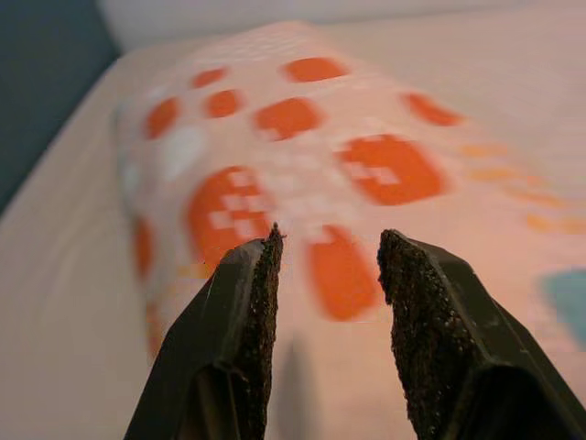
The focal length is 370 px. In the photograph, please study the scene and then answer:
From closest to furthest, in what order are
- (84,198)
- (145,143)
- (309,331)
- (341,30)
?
1. (309,331)
2. (145,143)
3. (84,198)
4. (341,30)

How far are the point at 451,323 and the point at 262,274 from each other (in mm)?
38

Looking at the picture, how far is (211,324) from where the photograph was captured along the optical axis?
67 mm

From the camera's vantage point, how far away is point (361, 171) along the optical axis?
26.5cm

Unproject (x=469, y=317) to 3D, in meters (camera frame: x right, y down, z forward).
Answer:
(0.031, 0.018, 0.065)

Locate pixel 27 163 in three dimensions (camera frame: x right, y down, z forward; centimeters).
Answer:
(-46.6, -9.2, 65.5)

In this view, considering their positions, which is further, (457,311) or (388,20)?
(388,20)

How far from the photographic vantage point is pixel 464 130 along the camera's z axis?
314 millimetres

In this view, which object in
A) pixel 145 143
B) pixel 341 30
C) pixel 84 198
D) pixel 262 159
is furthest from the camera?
pixel 341 30

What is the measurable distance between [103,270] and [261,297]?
1.561ft

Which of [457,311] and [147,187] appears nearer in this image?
[457,311]

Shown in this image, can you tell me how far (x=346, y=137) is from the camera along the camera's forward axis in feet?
0.95

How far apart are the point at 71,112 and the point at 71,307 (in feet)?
1.64

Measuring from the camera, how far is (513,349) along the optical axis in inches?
2.39

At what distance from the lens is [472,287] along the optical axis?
0.07m

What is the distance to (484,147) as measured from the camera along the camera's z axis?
299mm

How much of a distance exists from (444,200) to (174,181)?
0.694 ft

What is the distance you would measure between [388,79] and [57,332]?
0.46 m

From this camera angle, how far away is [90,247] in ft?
1.70

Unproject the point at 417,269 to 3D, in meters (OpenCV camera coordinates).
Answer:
(0.028, 0.012, 0.084)

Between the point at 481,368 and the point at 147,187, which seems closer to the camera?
the point at 481,368

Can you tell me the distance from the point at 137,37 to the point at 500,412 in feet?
3.54

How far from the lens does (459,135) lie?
0.31 metres
